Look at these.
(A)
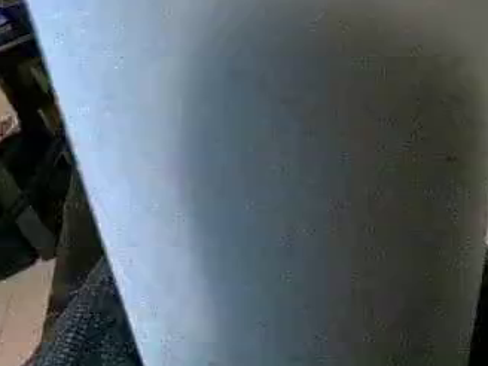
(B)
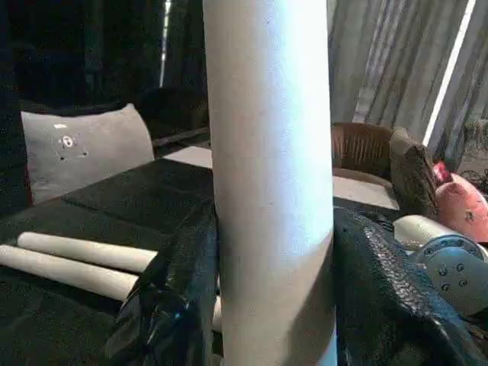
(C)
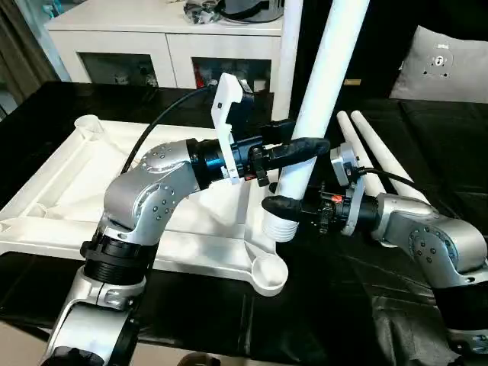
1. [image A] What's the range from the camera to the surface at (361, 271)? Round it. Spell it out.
two inches
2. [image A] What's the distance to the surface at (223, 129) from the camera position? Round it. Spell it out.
two inches
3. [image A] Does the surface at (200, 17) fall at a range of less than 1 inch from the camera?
no
